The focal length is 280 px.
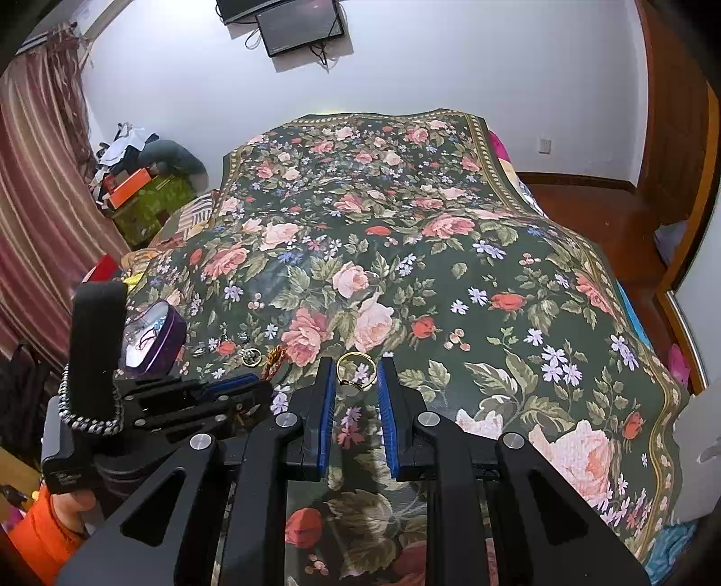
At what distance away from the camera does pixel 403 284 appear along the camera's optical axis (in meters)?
0.210

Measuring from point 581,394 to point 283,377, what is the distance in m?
0.215

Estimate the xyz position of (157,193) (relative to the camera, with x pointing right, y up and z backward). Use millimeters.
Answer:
(-1149, 622, -1267)

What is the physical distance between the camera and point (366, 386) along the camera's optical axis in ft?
0.526

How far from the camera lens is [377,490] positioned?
104mm

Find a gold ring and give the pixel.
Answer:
(356, 368)

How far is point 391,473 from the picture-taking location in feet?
0.221

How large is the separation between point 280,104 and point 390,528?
65.54 inches

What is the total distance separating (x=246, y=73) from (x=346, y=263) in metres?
1.526

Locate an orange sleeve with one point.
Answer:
(41, 537)

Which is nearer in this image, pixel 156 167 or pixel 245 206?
pixel 245 206

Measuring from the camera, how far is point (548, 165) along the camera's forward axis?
126.0 cm

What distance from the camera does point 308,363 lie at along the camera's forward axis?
0.738 ft

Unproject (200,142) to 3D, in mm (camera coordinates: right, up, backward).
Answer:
(-946, 977, -1356)

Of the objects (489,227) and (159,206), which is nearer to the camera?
(489,227)

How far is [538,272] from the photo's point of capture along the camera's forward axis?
173 mm

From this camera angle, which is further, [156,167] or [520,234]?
[156,167]

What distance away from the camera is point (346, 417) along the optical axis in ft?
0.474

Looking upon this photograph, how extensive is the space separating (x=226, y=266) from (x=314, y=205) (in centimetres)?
18.9
